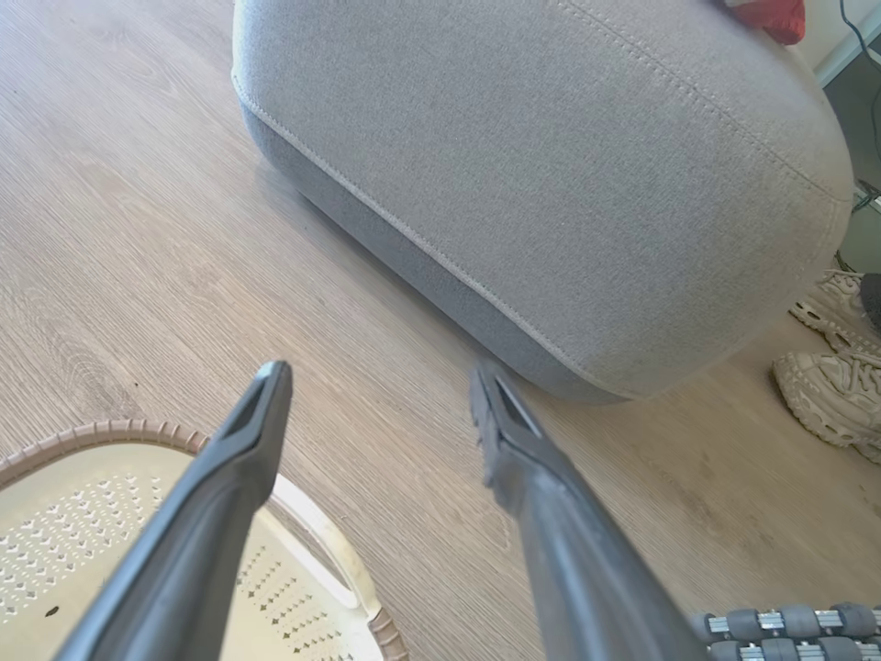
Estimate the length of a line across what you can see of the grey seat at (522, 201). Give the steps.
Actual size ~ 47.5 cm
Endpoints: (311, 201), (851, 201)
Size in the image = 851 - 311 = 540 px
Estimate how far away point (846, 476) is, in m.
0.69
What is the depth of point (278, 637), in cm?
30.0
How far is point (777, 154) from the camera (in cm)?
28.5
